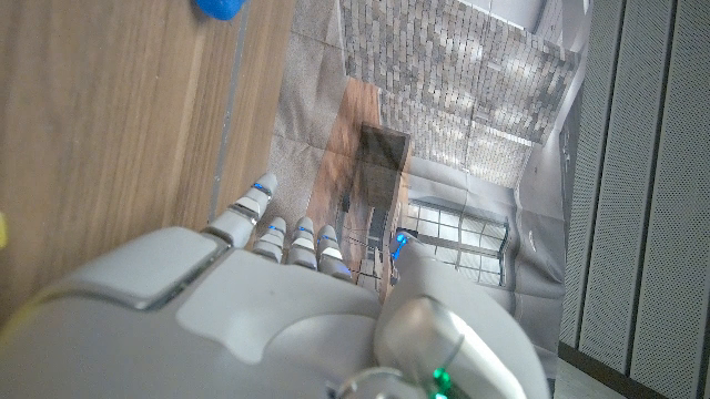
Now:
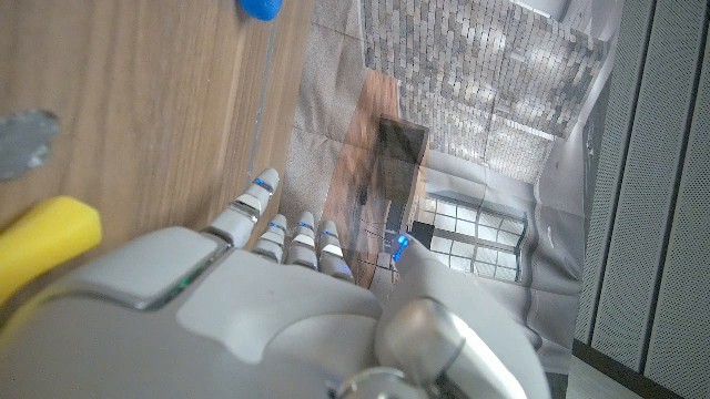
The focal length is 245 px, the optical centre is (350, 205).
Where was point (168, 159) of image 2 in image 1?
[101, 156]
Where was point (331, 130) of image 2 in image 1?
[312, 137]
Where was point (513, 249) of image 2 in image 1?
[496, 254]
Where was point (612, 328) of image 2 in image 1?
[598, 331]
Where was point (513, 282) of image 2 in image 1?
[497, 286]
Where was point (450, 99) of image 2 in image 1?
[431, 106]
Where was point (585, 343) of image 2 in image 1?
[572, 346]
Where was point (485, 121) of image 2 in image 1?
[465, 128]
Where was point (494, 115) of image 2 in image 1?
[473, 122]
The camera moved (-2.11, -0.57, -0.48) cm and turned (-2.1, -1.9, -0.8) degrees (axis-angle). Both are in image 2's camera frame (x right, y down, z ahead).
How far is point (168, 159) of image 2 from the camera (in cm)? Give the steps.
In image 1: (101, 156)
Lens distortion: small
With the camera's turn undone = (101, 156) rotated by (2.1, 1.9, 0.8) degrees = (116, 145)
Parallax in x = 116 - 168 = -52 px
Pixels from centre = 116 - 350 = -234 px
Depth = (focal length * move right - pixels from centre * move ahead) / parallax = (245 * (-2.11) - (-234) * (-0.48)) / (-52) = (-516.95 - 112.32) / (-52) = -629.27 / (-52) = 12.1 cm
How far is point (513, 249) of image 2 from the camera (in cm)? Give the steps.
In image 1: (496, 254)
Lens distortion: small
With the camera's turn undone = (496, 254) rotated by (2.1, 1.9, 0.8) degrees = (506, 248)
Parallax in x = 506 - 513 = -7 px, too small to triangulate
Estimated depth ≈ 63.5 cm
